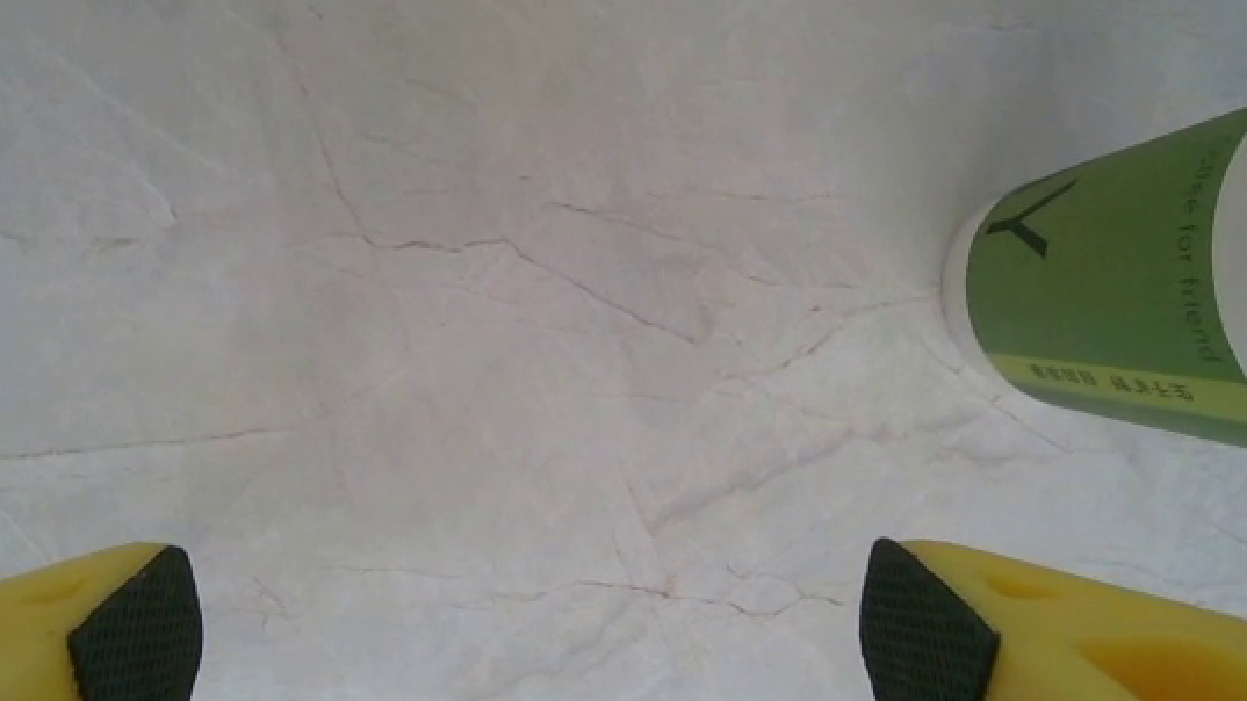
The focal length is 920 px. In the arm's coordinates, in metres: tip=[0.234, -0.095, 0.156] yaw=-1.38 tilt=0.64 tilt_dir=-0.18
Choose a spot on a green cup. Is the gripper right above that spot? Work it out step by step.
Green cup: pixel (1111, 288)
Spot straight below the gripper: (380, 460)
Gap right in the image ≈ 0.152 m
Gap up in the image ≈ 0.039 m
Image right, in the arm's axes = (cos(yaw), sin(yaw)) = (cos(-1.38), sin(-1.38)) = (0.190, -0.982)
Image up, in the arm's axes = (-sin(yaw), cos(yaw)) = (0.982, 0.190)
Move = gap right · image right + gap up · image up = 0.152 · (0.190, -0.982) + 0.039 · (0.982, 0.190) = (0.067, -0.142) m
Target = tip + move = (0.234, -0.095) + (0.067, -0.142) = (0.301, -0.237) m
Length of the move = √(0.067² + (-0.142)²) = 0.157 m
Lined up (within 0.02 m)? 0.157 ≥ 0.02, so no
